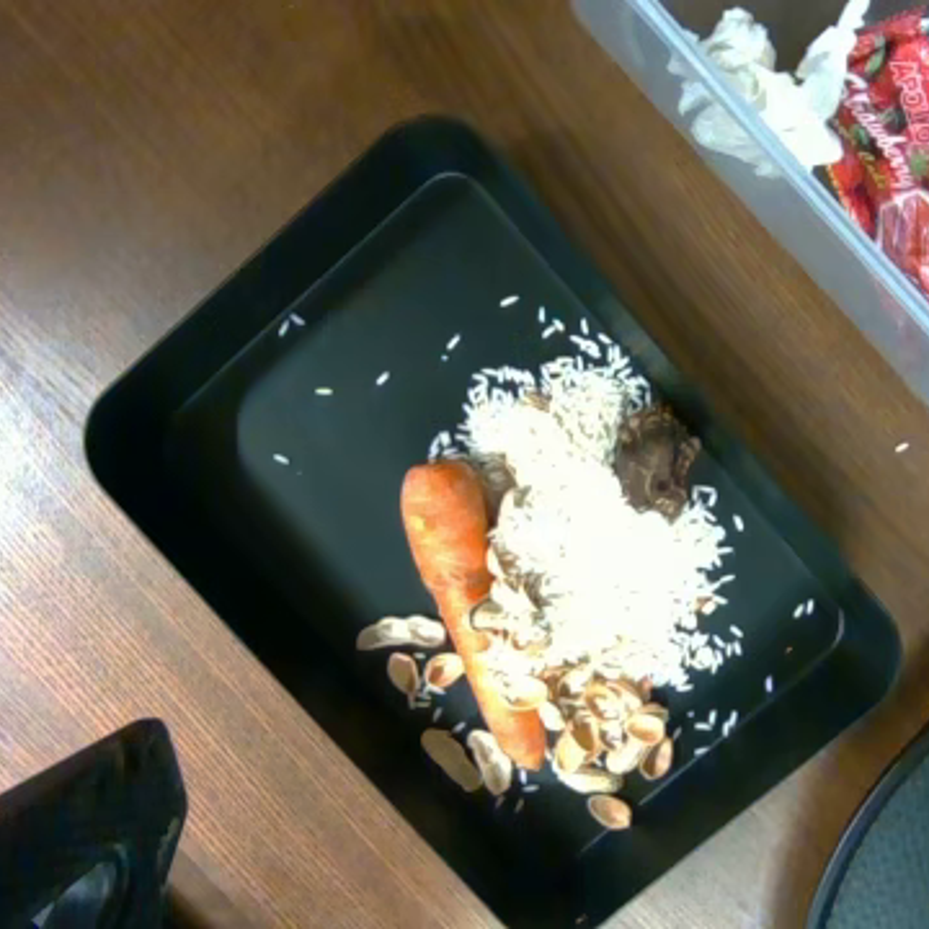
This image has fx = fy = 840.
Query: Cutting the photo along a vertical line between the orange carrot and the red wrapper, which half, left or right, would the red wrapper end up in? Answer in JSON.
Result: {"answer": "right"}
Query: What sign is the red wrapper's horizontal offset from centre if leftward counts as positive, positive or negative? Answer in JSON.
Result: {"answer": "negative"}
